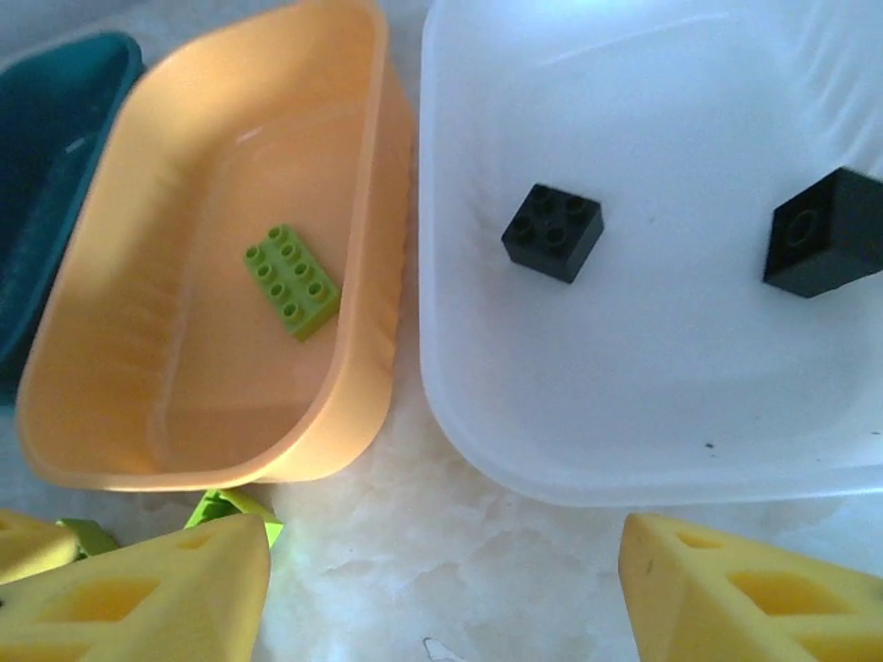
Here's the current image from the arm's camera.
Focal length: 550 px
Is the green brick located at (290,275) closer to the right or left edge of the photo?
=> Left
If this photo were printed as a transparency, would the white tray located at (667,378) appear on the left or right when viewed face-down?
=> Left
